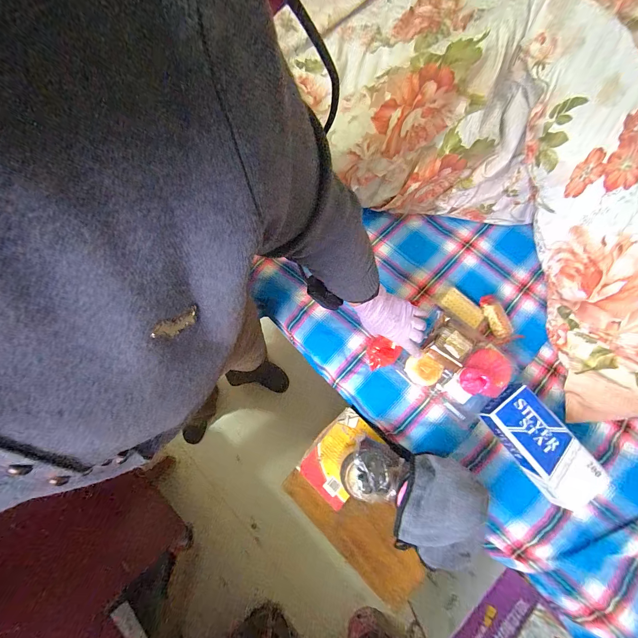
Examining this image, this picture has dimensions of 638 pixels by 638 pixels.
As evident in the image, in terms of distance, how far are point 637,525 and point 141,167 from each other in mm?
847

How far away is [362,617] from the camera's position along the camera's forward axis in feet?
3.083

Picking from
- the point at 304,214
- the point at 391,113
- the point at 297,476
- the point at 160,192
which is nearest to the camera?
the point at 160,192

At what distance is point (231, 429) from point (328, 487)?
564 millimetres

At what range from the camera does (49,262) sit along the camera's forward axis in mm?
121

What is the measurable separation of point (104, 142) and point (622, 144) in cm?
62.7

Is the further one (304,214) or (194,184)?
(304,214)

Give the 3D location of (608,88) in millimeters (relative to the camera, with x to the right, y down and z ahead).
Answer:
(403, -322, 417)

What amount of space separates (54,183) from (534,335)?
0.759m

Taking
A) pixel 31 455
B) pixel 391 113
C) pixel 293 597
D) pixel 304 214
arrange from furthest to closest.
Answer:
pixel 293 597
pixel 391 113
pixel 304 214
pixel 31 455

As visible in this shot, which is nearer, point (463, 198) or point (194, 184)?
point (194, 184)

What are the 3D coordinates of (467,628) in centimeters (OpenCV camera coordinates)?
(32.1, 66.8, 64.5)

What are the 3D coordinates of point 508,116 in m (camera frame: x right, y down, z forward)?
(0.327, -0.350, 0.517)

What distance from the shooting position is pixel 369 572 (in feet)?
2.172

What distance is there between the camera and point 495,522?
565 millimetres

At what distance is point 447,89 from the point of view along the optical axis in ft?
1.540

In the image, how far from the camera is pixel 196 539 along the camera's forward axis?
100.8cm

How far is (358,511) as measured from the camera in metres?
0.696

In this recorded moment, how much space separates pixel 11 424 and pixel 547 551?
77.3cm

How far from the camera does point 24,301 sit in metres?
0.127

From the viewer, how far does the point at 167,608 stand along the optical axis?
88.1cm

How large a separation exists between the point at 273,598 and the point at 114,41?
4.369 ft

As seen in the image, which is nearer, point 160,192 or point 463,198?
point 160,192
